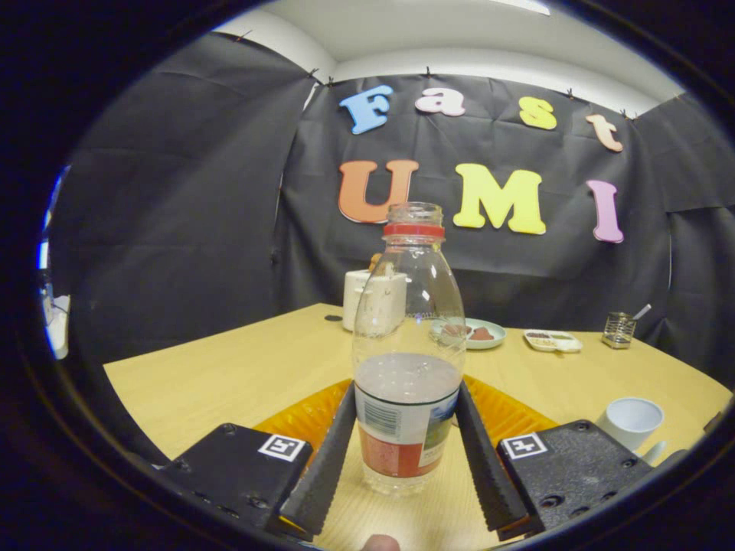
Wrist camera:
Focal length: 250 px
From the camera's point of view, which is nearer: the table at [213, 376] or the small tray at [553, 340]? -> the table
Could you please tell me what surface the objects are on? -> A light wood-coloured table.
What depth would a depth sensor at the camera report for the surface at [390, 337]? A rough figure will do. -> 103 millimetres
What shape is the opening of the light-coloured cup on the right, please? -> The cup's opening is round.
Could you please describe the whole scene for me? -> A gripper with black and orange jaws is holding a clear, uncapped plastic bottle with some liquid in it. Behind it are a white toaster-like object, a plate with food, a sectioned white dish, a small holder and a light blue cup. Black sheets cover the walls, and colourful letters hang at the back.
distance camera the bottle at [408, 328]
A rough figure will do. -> 102 millimetres
